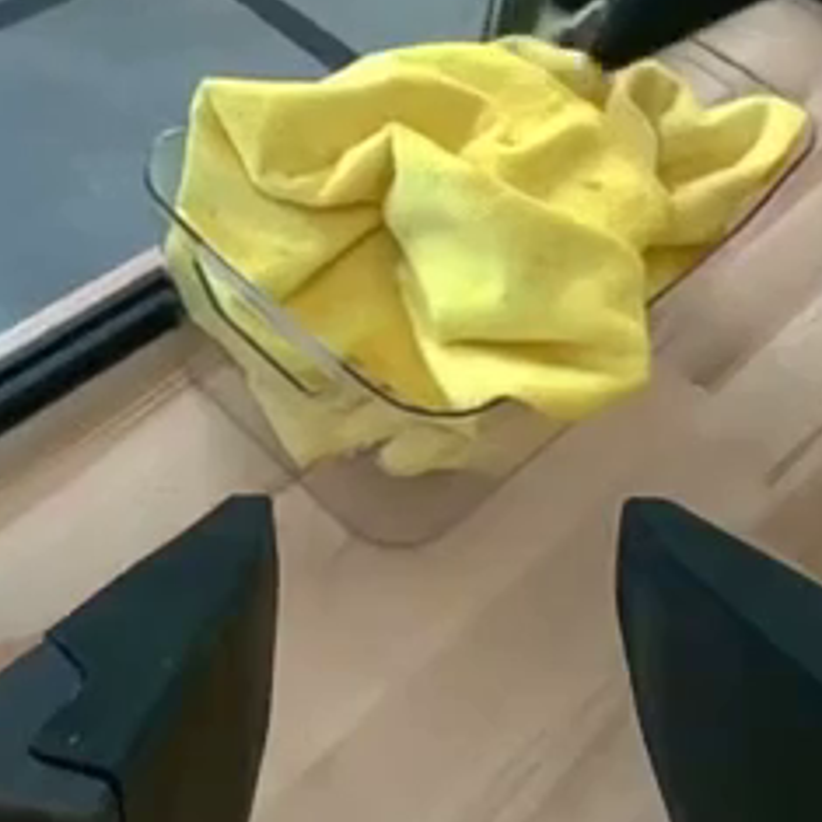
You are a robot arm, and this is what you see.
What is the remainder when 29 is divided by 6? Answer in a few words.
The remainder is 5
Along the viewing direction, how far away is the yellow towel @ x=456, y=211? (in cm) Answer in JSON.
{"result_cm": 40.8}
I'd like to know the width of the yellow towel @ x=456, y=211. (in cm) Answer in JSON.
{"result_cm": 22.9}
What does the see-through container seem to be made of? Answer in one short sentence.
It seems to be made of clear plastic or glass.
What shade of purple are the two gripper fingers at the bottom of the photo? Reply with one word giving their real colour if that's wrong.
Black
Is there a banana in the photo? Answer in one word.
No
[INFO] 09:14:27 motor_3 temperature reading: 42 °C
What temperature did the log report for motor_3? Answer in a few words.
42 °C
